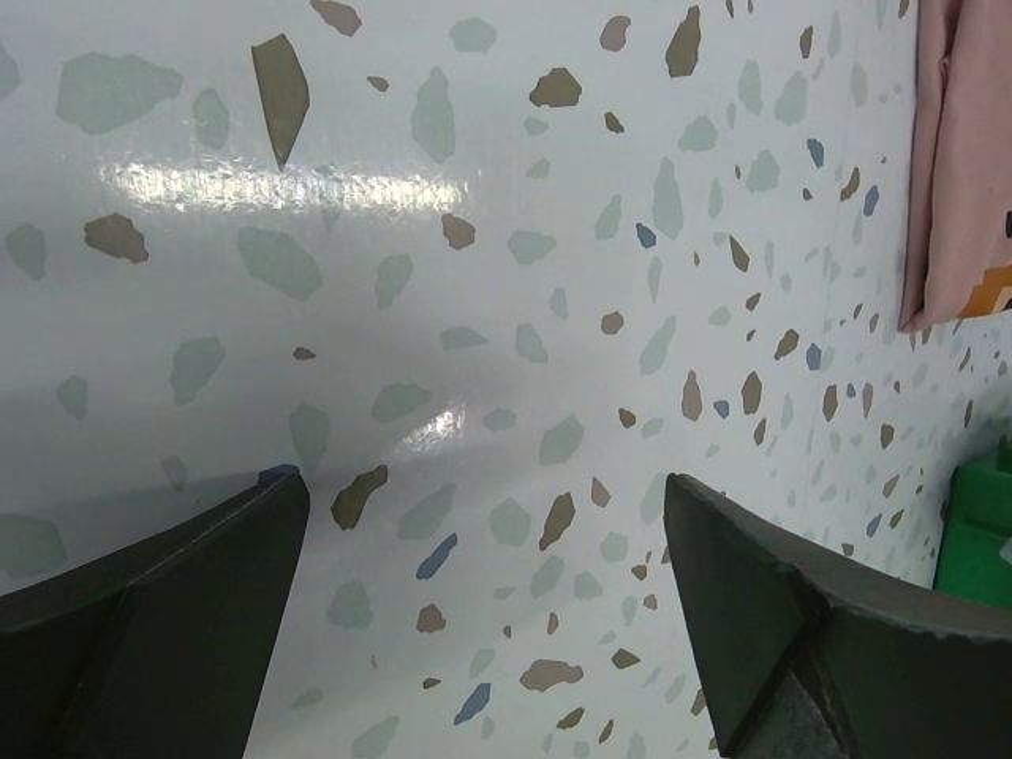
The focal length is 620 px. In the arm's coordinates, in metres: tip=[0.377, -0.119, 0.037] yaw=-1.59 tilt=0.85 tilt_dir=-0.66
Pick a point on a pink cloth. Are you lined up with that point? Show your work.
Pink cloth: at (960, 169)
Going straight down, the gripper lands at: (425, 454)
Offset right in the image ≈ 0.292 m
Offset up in the image ≈ 0.101 m
Image right, in the arm's axes = (cos(yaw), sin(yaw)) = (cos(-1.59), sin(-1.59)) = (-0.019, -1.000)
Image up, in the arm's axes = (-sin(yaw), cos(yaw)) = (1.000, -0.019)
Move = offset right × image right + offset up × image up = 0.292 × (-0.019, -1.000) + 0.101 × (1.000, -0.019) = (0.095, -0.294) m
Target = tip + move = (0.377, -0.119) + (0.095, -0.294) = (0.472, -0.413) m
Length of the move = √(0.095² + (-0.294)²) = 0.309 m
Lined up (within 0.02 m)? 0.309 ≥ 0.02, so no
